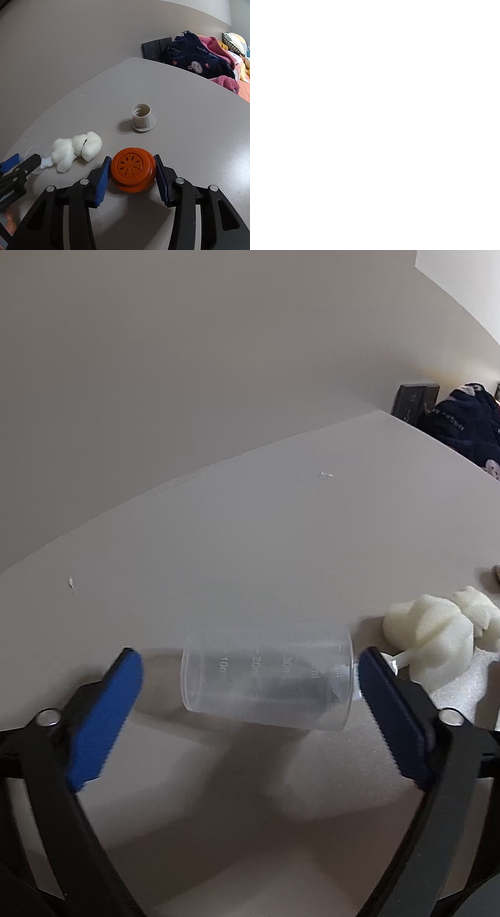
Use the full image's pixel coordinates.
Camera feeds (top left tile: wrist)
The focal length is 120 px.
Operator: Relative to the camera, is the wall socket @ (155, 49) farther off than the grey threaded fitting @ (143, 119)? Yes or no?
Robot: Yes
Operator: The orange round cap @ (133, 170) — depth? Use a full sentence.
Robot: The camera is separated from the orange round cap @ (133, 170) by 9 centimetres.
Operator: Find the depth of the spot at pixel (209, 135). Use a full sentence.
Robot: Relative to the camera, the spot at pixel (209, 135) sits at a depth of 12 centimetres.
